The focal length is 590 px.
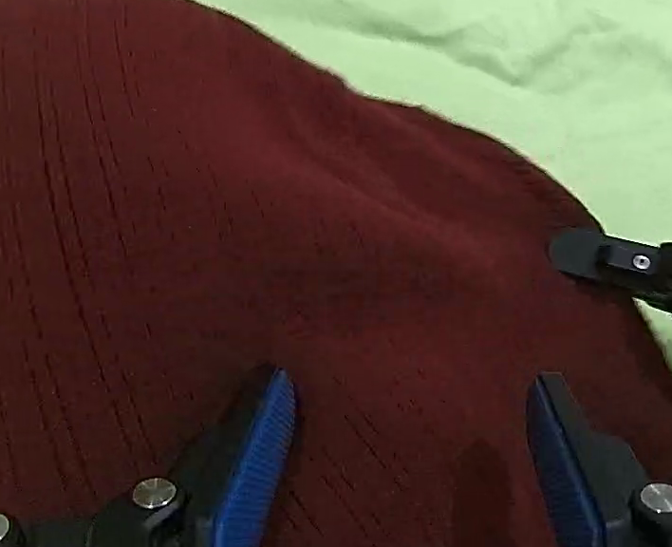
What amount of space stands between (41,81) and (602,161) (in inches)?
13.41

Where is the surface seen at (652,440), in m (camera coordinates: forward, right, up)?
(0.171, 0.104, -0.058)

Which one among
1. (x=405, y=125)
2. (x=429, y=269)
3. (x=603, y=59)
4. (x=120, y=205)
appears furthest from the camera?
(x=603, y=59)

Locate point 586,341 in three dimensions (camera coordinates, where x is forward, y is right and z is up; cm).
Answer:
(18.7, 8.5, -2.4)

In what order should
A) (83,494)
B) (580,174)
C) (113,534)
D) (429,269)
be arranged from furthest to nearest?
(580,174) → (429,269) → (83,494) → (113,534)

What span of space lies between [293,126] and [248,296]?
0.243 feet

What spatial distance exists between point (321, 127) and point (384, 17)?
165mm

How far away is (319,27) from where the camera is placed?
0.294 metres

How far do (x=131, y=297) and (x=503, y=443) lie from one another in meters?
0.095

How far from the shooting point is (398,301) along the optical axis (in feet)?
0.505

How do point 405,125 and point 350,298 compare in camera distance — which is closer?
point 350,298

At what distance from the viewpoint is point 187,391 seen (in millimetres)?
113

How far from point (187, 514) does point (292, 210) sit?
0.289ft

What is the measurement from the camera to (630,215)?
0.338m

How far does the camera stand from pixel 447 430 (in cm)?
13.4

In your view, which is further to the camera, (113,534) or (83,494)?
(83,494)

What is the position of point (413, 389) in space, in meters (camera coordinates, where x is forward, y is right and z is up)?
(0.138, 0.018, -0.028)

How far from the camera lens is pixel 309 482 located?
0.114m

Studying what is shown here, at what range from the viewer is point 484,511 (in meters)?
0.126

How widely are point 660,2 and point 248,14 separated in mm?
484

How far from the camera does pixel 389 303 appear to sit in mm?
151

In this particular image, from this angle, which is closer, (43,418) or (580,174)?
(43,418)

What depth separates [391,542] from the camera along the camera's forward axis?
113mm
